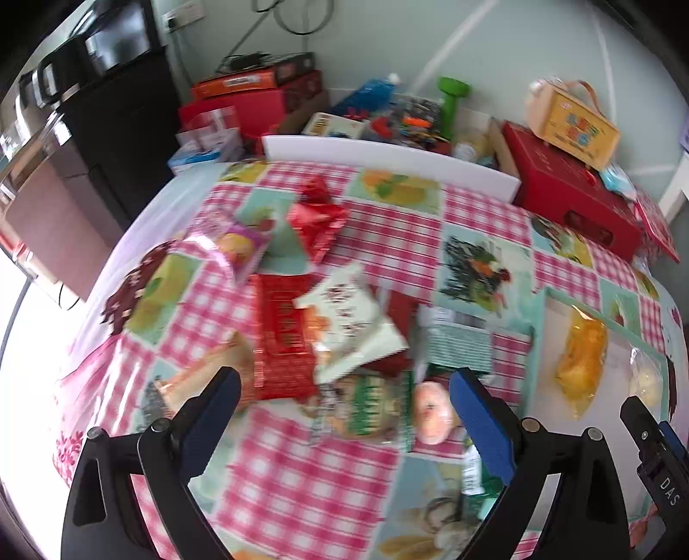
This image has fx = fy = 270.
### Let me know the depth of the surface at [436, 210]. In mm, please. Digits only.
299

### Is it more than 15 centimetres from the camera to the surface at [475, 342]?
Yes.

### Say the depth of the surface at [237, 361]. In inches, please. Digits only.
7

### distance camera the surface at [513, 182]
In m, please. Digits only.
0.30

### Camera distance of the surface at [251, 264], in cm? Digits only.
25

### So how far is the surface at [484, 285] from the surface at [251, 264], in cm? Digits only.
24

